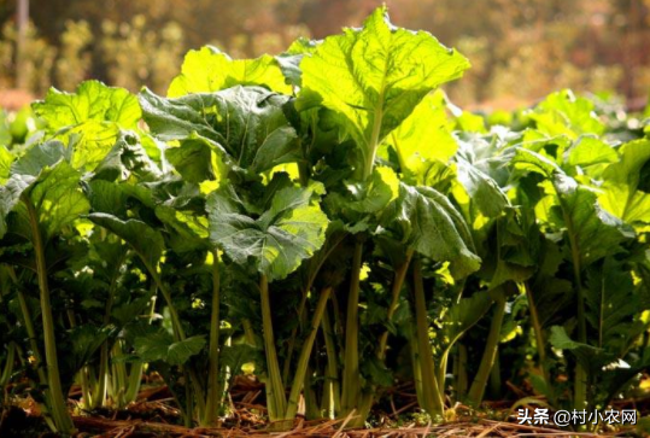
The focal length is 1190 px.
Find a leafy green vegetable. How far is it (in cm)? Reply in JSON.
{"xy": [375, 79], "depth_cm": 118.4}
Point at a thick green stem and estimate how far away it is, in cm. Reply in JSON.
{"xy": [580, 308], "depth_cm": 132.1}
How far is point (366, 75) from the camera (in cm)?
118.4
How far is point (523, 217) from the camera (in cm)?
130.9
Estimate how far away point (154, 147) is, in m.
1.325
